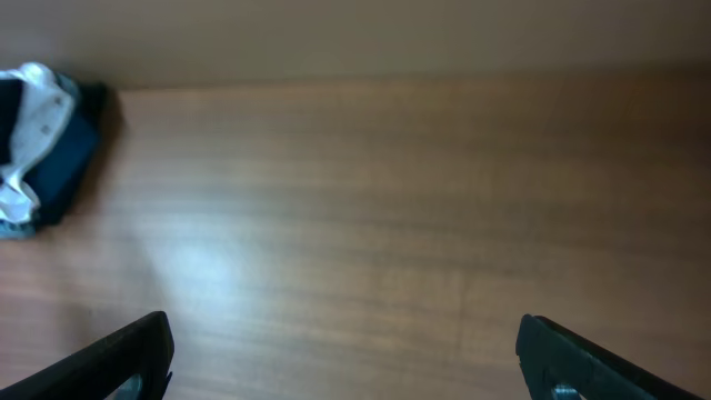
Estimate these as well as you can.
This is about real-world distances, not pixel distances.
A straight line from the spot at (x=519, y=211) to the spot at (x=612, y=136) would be 160 millimeters long.
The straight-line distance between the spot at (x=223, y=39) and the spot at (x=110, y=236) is 348 millimeters.
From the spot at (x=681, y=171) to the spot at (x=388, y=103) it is 377 millimeters.
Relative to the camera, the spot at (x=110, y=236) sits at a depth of 558 millimeters.
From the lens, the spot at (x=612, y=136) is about 461 millimeters away.
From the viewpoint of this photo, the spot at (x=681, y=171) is 431 millimeters away.
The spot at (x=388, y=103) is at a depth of 540 millimeters.
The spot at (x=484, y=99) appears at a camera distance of 512 millimeters.
